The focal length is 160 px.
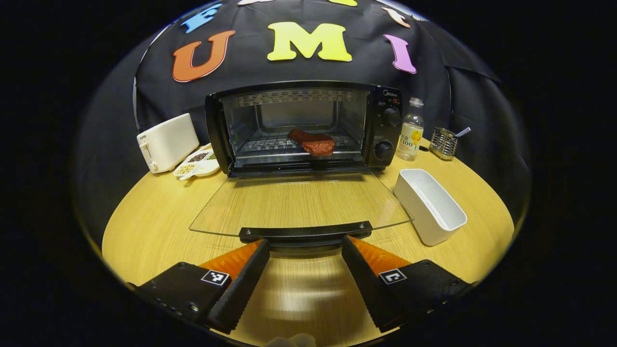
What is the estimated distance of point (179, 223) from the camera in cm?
17.7

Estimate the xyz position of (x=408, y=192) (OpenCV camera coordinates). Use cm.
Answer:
(14.8, 2.4, 19.0)

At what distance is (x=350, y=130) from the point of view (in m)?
0.295

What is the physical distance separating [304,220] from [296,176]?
11.0 cm

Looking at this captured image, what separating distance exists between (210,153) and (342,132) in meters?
0.365

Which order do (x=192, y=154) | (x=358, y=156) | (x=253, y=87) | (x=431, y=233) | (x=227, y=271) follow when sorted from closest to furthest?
(x=227, y=271) < (x=431, y=233) < (x=253, y=87) < (x=358, y=156) < (x=192, y=154)

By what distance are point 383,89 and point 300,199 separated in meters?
0.235

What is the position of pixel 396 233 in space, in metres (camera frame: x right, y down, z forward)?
(0.118, 0.084, 0.165)

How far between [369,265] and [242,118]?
1.147 feet

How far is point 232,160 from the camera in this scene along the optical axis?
0.260 meters

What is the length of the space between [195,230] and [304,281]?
0.173 m

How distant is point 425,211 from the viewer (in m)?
0.147

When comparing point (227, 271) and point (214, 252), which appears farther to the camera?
point (214, 252)

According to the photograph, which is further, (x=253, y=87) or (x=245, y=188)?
(x=245, y=188)

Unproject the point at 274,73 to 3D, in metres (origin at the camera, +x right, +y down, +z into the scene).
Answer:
(-0.118, -0.423, 0.420)

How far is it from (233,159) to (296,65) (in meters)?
0.457

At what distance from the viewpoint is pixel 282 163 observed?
0.265 meters

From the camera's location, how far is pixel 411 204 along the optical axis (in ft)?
0.590

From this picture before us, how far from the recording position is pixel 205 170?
30.1cm

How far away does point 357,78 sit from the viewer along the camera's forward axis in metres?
0.459

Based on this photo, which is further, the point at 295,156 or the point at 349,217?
the point at 295,156

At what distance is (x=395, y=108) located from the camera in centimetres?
19.3

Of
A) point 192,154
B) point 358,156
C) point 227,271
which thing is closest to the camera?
point 227,271
